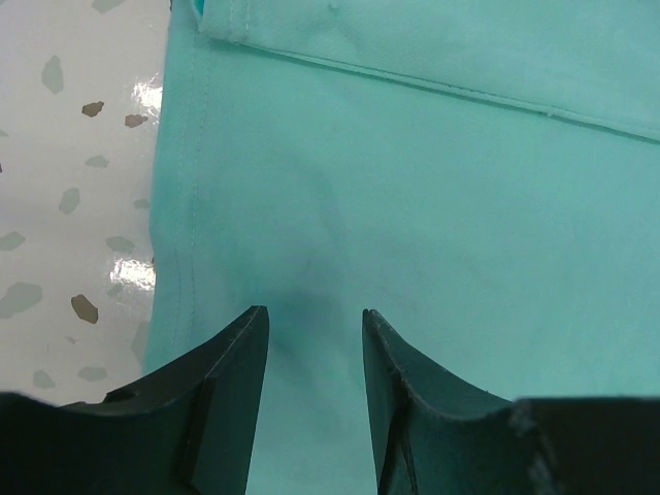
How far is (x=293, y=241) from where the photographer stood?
0.592 ft

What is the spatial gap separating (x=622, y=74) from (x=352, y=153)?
0.449 ft

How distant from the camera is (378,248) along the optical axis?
0.612ft

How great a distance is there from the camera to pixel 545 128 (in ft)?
0.624

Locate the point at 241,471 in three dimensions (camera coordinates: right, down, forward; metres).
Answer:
(-0.025, 0.058, 0.105)

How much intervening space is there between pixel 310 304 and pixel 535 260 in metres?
0.113

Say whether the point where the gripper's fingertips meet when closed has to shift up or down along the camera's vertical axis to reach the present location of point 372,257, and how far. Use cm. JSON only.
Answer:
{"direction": "up", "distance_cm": 2.1}

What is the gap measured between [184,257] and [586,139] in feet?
0.647

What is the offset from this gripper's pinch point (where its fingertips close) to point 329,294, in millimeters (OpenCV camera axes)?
(5, -4, 38)

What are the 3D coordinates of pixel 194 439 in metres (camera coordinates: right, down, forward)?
(-0.024, 0.032, 0.068)

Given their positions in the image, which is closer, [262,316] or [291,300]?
[262,316]

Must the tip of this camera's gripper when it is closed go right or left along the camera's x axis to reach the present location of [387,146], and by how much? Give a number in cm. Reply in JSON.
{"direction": "right", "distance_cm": 3.1}

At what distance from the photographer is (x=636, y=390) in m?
0.219

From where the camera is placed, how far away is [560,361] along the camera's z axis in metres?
0.209

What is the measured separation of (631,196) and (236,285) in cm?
20.0

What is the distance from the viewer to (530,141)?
0.190m

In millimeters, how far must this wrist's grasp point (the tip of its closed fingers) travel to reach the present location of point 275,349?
48

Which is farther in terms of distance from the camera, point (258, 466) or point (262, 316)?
point (258, 466)

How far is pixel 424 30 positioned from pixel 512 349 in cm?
15.8

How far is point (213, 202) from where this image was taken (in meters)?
0.172

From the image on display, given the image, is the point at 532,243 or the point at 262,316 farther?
the point at 532,243

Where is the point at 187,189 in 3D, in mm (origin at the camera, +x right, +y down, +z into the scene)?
(-63, -26, 170)

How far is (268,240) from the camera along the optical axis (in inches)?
7.03

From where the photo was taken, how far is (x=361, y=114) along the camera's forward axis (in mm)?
176

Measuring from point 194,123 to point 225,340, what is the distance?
103mm

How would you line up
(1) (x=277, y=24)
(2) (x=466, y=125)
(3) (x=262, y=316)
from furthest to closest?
1. (2) (x=466, y=125)
2. (1) (x=277, y=24)
3. (3) (x=262, y=316)

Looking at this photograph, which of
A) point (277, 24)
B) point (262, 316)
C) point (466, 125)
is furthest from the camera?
point (466, 125)
